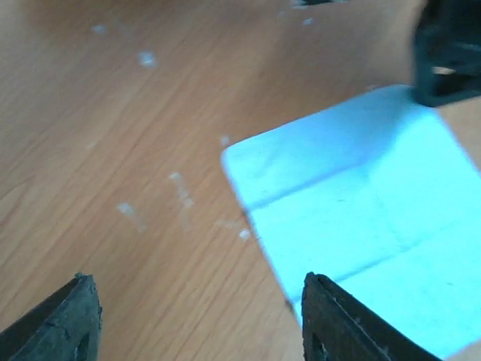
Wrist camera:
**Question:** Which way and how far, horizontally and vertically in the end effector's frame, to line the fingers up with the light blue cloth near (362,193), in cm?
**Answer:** Go 8.9 cm right and 2.9 cm down.

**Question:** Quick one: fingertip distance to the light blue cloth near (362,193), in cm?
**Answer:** 14.3 cm away.

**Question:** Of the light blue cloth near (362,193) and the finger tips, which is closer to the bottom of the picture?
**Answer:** The finger tips are closer to the bottom edge than the light blue cloth near (362,193).

